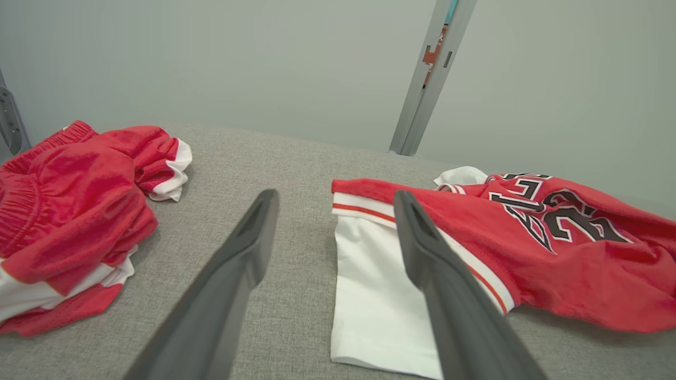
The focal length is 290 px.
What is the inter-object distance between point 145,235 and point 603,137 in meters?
1.019

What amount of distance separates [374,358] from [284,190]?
0.178 meters

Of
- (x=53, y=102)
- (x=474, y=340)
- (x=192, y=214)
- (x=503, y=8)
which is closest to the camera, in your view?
(x=474, y=340)

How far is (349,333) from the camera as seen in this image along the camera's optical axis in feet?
0.622

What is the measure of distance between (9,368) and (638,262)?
1.510ft

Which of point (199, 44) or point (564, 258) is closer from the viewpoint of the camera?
point (564, 258)

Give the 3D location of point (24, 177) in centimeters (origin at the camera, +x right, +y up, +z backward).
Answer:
(-21.3, 0.8, -18.1)

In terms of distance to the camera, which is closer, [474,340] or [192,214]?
[474,340]

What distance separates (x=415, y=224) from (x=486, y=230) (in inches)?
6.52

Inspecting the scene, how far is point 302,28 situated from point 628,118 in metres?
0.842

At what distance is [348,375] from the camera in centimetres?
17.5

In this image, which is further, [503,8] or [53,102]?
[53,102]

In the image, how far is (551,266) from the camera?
210 millimetres

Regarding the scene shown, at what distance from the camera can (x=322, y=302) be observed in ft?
0.679

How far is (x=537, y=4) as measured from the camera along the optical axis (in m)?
0.594

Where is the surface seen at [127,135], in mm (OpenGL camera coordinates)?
(-188, 49, -248)

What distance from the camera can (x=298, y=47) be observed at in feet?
2.054

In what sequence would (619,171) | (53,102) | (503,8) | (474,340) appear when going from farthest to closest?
(619,171) > (53,102) > (503,8) > (474,340)

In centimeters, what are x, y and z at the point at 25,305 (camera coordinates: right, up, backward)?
(-16.9, -6.3, -14.4)

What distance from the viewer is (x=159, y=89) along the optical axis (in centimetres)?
66.4

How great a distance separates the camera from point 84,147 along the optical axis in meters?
0.189

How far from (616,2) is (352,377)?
0.874 metres

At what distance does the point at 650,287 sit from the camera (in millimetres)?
234
